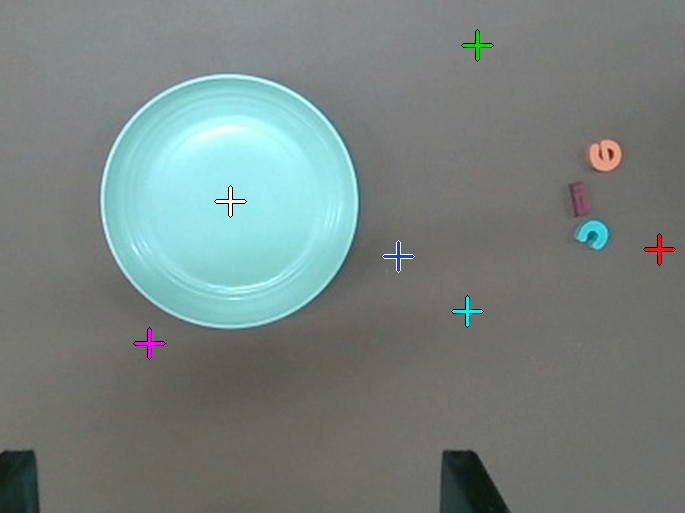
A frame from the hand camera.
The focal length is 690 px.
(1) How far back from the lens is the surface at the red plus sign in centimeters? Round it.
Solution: Approx. 59 cm
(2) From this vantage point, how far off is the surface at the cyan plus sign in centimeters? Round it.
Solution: Approx. 59 cm
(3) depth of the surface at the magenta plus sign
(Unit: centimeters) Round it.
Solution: Approx. 56 cm
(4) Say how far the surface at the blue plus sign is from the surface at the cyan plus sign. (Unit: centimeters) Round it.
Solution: Approx. 8 cm
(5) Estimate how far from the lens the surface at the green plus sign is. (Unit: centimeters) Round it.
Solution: Approx. 54 cm
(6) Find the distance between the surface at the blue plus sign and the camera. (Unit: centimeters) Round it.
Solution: Approx. 57 cm
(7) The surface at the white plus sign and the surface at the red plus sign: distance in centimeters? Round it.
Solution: Approx. 36 cm
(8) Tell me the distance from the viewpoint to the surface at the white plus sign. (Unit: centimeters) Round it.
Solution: Approx. 54 cm
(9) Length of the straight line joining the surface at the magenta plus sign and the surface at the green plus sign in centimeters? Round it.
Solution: Approx. 36 cm
